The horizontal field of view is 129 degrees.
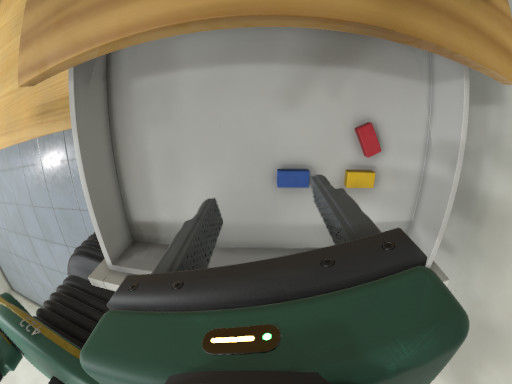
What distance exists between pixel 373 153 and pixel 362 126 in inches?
1.64

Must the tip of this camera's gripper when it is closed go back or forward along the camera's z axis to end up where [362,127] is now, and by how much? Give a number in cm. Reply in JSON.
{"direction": "forward", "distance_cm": 9.0}

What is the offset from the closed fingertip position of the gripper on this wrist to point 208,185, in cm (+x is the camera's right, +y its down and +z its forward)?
(-7.8, -1.7, 14.6)

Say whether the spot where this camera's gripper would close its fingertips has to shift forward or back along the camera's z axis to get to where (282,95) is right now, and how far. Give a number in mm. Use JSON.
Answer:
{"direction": "forward", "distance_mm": 95}

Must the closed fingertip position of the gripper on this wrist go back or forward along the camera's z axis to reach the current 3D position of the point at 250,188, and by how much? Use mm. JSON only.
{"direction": "forward", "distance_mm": 144}

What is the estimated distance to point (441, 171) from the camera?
0.256m

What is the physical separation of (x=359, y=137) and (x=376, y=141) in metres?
0.026

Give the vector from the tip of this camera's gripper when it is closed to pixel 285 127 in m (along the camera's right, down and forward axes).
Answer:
(0.032, -0.094, 0.110)

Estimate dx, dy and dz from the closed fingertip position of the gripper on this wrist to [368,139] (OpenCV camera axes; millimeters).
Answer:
(147, -79, 95)

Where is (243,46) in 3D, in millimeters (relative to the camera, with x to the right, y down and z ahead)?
(-17, -193, 258)

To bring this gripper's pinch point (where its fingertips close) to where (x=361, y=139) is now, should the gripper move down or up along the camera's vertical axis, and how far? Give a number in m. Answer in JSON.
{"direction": "up", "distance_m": 0.078}

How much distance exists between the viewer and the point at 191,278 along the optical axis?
73mm

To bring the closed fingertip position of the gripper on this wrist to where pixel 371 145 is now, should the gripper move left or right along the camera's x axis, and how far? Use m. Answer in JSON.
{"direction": "right", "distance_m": 0.152}

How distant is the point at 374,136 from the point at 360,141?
0.022m

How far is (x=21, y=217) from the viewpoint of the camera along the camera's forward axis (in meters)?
1.366

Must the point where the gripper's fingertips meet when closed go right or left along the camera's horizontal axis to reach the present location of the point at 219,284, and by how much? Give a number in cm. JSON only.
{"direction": "left", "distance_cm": 1.9}

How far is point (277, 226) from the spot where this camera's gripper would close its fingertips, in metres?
0.173

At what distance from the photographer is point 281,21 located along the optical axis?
14.4 centimetres

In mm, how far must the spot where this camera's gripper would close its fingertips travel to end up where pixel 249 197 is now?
150

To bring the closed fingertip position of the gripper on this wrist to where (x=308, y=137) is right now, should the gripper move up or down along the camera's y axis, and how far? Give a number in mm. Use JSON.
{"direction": "up", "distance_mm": 81}
